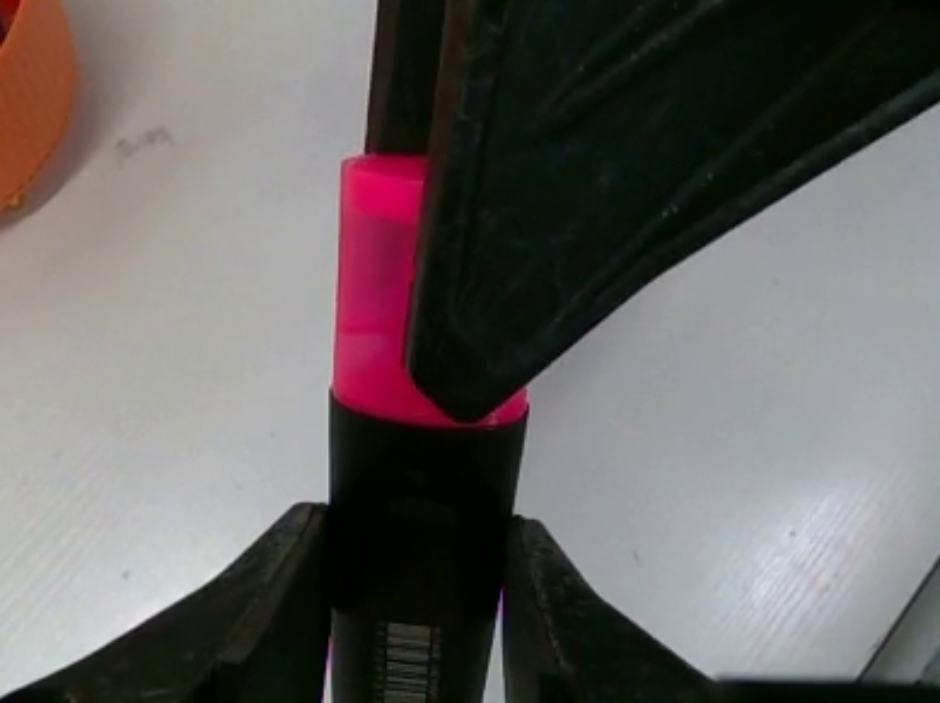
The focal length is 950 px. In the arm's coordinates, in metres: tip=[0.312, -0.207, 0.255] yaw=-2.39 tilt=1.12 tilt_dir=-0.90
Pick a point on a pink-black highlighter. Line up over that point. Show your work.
Pink-black highlighter: at (424, 484)
Spot straight below the gripper: (415, 532)
Offset right in the image ≈ -0.001 m
Offset up in the image ≈ 0.005 m
Image right, in the arm's axes = (cos(yaw), sin(yaw)) = (cos(-2.39), sin(-2.39)) = (-0.731, -0.683)
Image up, in the arm's axes = (-sin(yaw), cos(yaw)) = (0.683, -0.731)
Move = offset right × image right + offset up × image up = -0.001 × (-0.731, -0.683) + 0.005 × (0.683, -0.731) = (0.004, -0.003) m
Goal = tip + move = (0.312, -0.207) + (0.004, -0.003) = (0.316, -0.210) m
Distance to move = √(0.004² + (-0.003)²) = 0.005 m
Already lined up (within 0.02 m)? 0.005 < 0.02, so yes
